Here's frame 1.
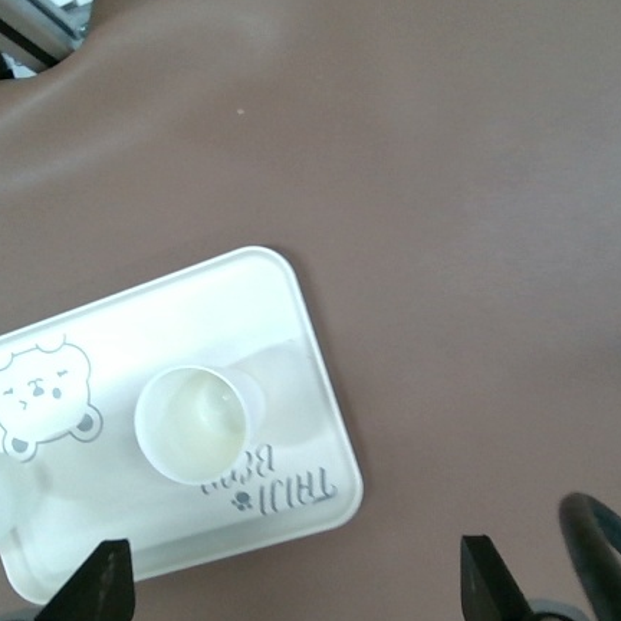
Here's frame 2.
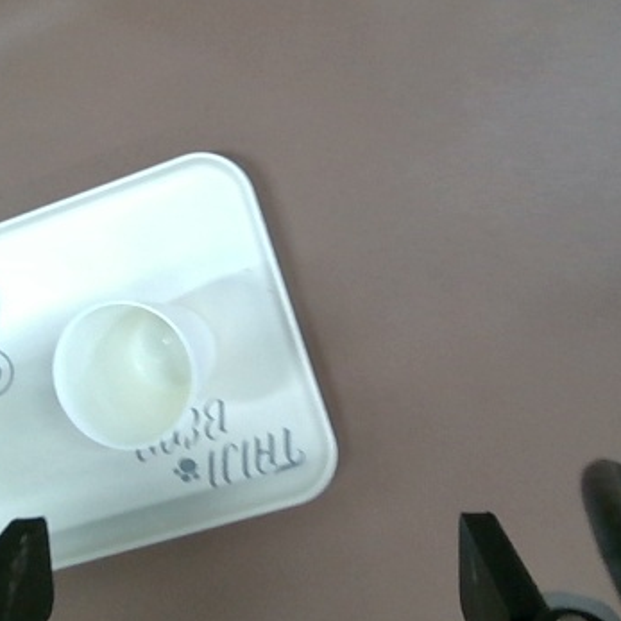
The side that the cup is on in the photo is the left.
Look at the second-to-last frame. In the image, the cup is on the left.
